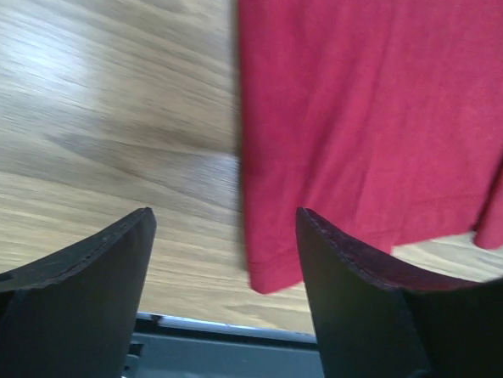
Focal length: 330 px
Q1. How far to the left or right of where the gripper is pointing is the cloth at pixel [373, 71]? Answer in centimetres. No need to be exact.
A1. 7 cm right.

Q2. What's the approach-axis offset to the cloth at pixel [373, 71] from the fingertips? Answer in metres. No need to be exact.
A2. 0.06 m.

